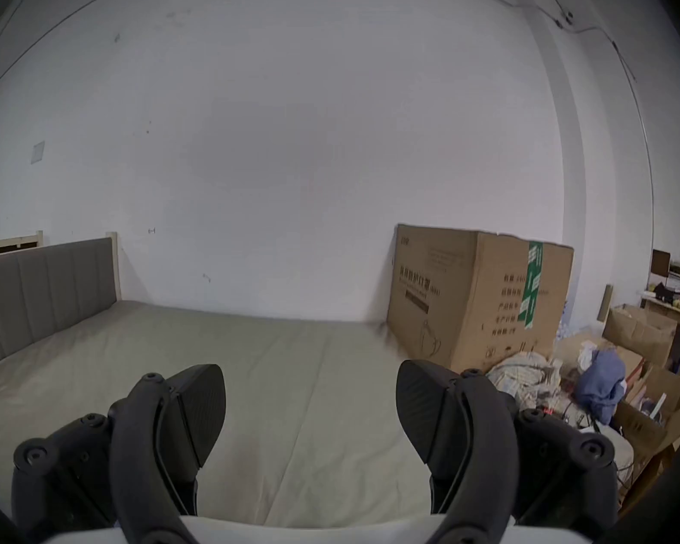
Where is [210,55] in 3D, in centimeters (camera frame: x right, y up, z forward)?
(-67.6, 118.3, 84.2)

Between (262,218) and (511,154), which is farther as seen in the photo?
(511,154)

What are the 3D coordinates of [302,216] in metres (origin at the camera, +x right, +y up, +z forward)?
(-0.173, 0.258, 1.108)

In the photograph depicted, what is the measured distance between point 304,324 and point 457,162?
1.157 m

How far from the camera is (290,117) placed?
39.33 inches

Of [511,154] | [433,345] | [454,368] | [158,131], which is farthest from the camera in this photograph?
[511,154]

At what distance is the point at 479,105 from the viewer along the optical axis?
42.63 inches

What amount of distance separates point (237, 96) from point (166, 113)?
0.418 metres

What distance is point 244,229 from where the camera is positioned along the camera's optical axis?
3.549ft

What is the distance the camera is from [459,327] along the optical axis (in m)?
0.644

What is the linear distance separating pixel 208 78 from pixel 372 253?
4.211ft

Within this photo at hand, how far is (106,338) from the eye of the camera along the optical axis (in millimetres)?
629

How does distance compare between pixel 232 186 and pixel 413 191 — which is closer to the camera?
pixel 232 186

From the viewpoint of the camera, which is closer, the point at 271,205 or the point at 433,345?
the point at 433,345

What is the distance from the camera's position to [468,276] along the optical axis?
2.048 ft

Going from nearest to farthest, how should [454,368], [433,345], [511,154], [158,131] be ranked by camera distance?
1. [454,368]
2. [433,345]
3. [158,131]
4. [511,154]

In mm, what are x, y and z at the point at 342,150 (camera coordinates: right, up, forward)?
(20, 576, 1068)

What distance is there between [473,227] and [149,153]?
71.17 inches

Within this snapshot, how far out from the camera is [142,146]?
89.9 cm

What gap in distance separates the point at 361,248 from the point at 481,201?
750mm

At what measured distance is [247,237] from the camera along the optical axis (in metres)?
1.092

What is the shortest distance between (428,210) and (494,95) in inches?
37.32

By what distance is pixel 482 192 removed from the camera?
119.3 cm
